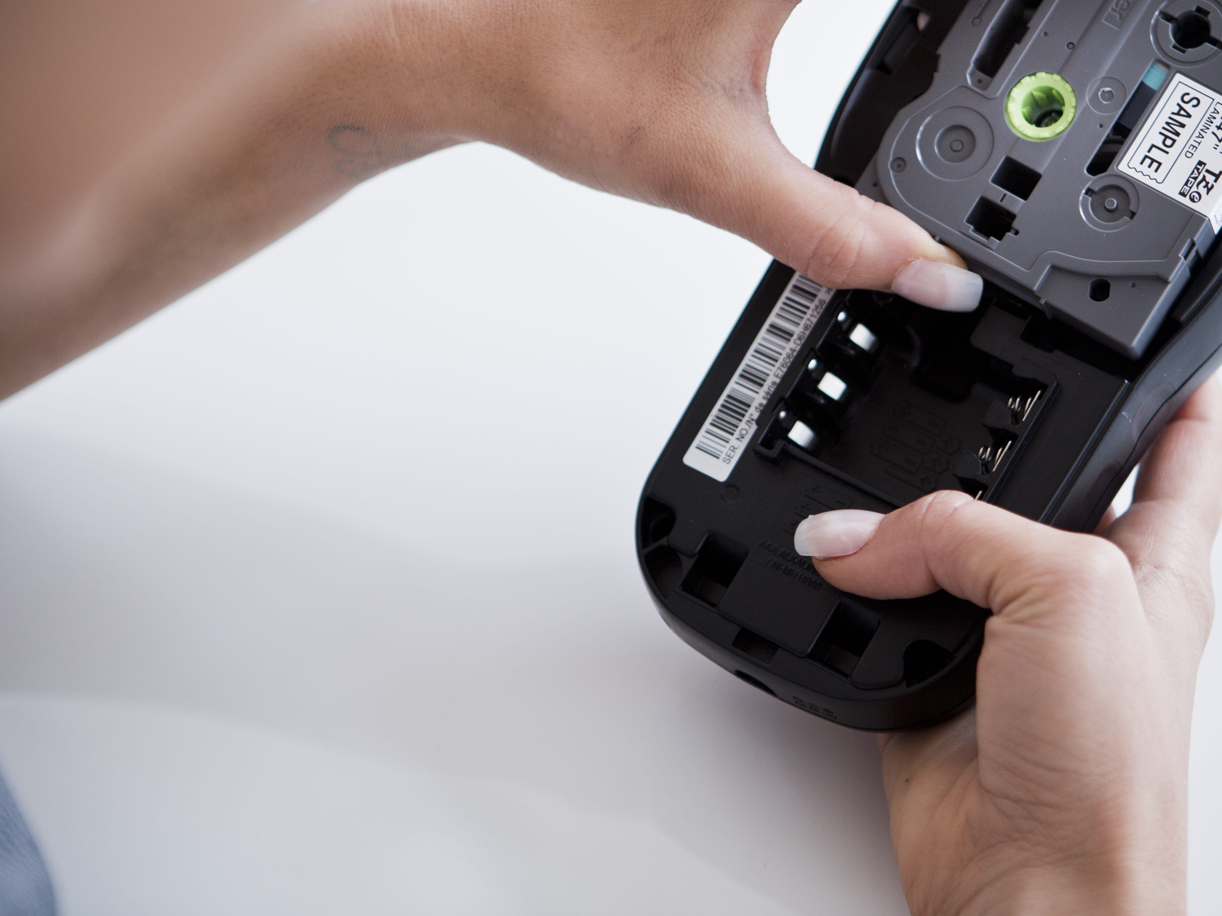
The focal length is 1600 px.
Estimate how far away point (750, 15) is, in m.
0.309
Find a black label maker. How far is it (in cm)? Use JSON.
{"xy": [1075, 243], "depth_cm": 30.6}
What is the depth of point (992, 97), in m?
0.319
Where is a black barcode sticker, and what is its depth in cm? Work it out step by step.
Position in the image: (756, 379)
Edge pixels: (703, 470), (813, 283)
Apparent size = sqrt((813 - 703)^2 + (470 - 283)^2) = 217 px
Physical size: about 4.3 cm
Depth = focal length * physical size / apparent size = 1600 * 4.3 / 217 = 31.7 cm
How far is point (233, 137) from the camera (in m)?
0.336
